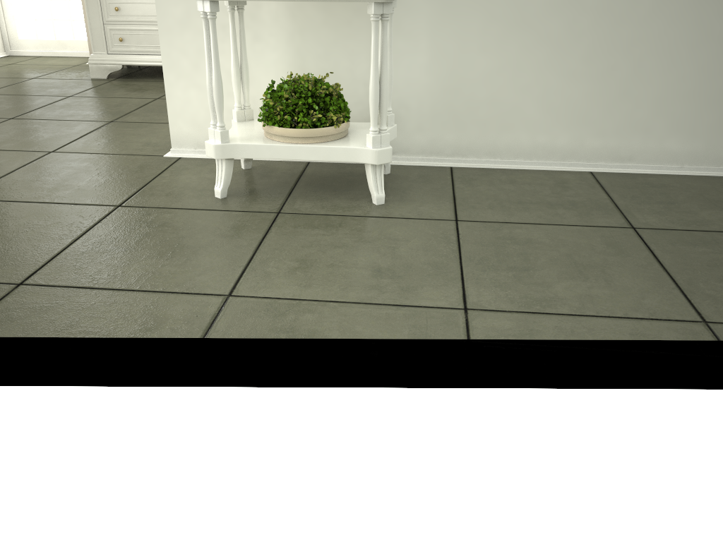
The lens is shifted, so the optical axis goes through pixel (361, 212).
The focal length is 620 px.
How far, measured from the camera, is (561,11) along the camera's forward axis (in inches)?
95.8

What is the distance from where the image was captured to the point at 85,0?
4.44 metres

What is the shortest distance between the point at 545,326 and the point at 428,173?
1183 millimetres

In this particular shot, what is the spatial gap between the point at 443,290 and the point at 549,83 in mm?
1256

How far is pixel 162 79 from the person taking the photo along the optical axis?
461cm

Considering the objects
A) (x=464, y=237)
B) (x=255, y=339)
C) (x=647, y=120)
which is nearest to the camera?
(x=255, y=339)

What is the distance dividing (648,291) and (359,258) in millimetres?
799

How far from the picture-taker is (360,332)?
1.48 m

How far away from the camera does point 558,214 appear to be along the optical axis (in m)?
2.18

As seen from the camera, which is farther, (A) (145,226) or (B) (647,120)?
(B) (647,120)

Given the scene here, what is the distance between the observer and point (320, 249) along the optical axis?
6.26ft

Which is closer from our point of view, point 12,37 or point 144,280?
point 144,280

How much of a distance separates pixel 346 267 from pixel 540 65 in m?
1.29

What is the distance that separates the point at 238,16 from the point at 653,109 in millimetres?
1703

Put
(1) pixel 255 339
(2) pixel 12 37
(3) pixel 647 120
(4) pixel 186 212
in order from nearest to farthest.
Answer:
(1) pixel 255 339 < (4) pixel 186 212 < (3) pixel 647 120 < (2) pixel 12 37

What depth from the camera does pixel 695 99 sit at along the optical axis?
250 cm

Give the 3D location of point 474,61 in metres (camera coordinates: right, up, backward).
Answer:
(0.46, 0.61, -2.54)

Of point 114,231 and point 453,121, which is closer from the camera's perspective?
point 114,231

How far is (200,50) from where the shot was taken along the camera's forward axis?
2633 millimetres

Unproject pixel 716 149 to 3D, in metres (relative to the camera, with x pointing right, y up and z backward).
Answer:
(1.46, 0.26, -2.57)

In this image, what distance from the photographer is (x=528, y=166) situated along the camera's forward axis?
2.67 m

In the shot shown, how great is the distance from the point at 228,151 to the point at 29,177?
916 mm

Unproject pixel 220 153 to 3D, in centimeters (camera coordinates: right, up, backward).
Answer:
(-51, 21, -224)
